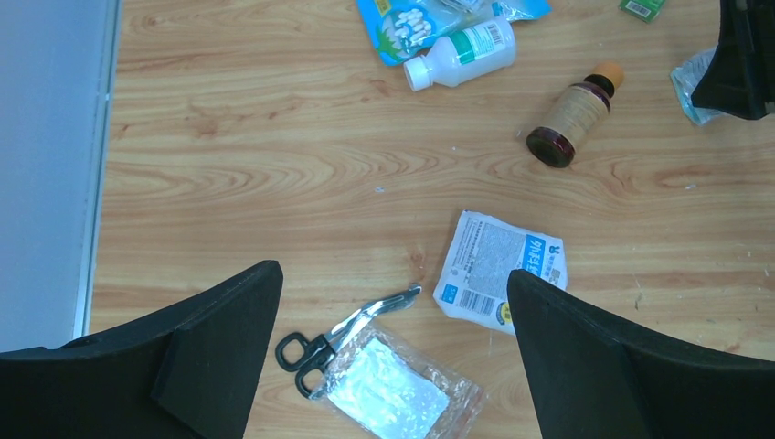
Operator: how wide would u say the white bottle at [477, 49] is
Give it in millimetres. Digits only.
Robot: 42
Operator: How far is the brown bottle at [579, 110] from me, looking through this camera, in millimetres? Digits only.
Robot: 338
Operator: width check, the brown bottle at [579, 110] vs 17 millimeters: is it wider
Robot: yes
Operator: Give me the range from the camera to the blue pouch at [408, 23]. Give it in millimetres. Digits only.
Robot: 388
